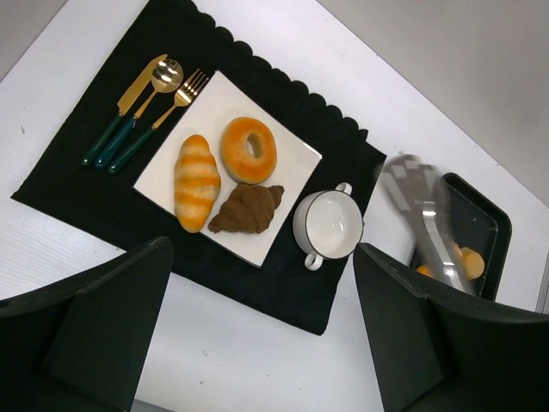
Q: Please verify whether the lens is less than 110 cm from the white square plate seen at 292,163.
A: Yes.
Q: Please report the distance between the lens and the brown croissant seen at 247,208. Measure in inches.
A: That's 18.5 in.
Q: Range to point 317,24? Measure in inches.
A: Point 317,24 sits about 23.7 in away.
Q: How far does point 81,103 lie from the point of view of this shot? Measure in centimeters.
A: 43.4 cm from the camera.
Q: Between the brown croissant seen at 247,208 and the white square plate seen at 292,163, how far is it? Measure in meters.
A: 0.118 m
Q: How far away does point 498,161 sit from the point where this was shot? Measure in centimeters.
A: I'd say 77.6 cm.
